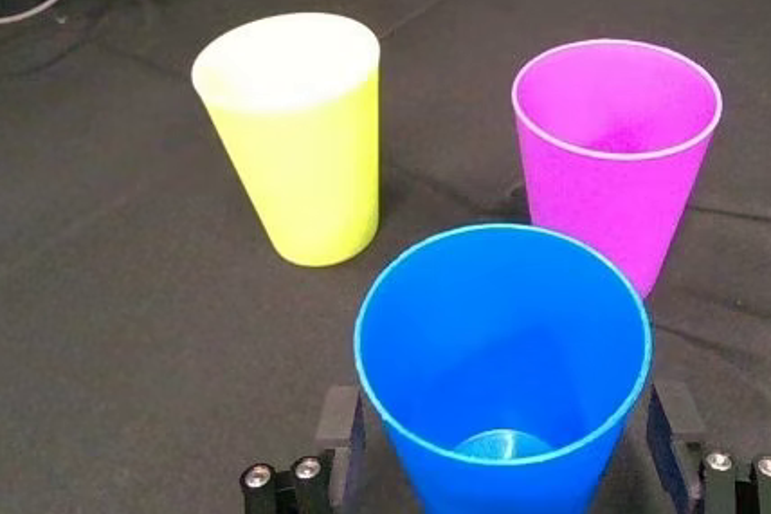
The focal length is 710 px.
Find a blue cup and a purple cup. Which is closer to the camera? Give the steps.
Blue cup: at (503, 338), depth ≈ 18.5 cm
Purple cup: at (616, 114), depth ≈ 25.6 cm
Comparison: 18.5 < 25.6
Closer to the camera: blue cup
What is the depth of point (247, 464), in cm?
21.9
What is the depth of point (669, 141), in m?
0.247
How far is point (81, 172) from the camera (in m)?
0.333
